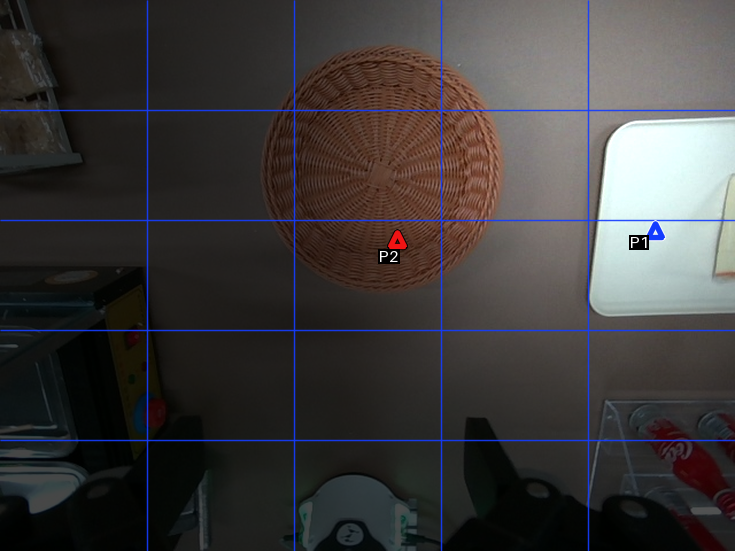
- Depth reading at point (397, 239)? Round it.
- 61 cm
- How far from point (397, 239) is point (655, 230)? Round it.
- 35 cm
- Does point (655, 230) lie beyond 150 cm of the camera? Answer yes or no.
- no
